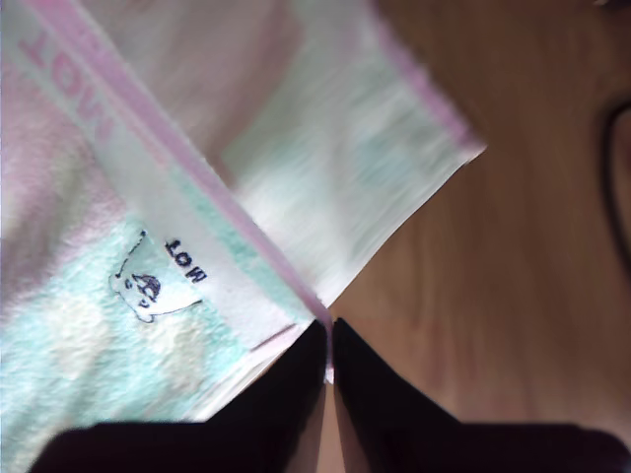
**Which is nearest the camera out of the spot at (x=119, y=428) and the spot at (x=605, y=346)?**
spot at (x=119, y=428)

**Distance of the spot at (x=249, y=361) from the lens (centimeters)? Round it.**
21

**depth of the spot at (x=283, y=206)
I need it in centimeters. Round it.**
23

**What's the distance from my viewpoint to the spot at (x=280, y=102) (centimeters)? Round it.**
23

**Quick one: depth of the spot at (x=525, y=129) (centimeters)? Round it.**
26

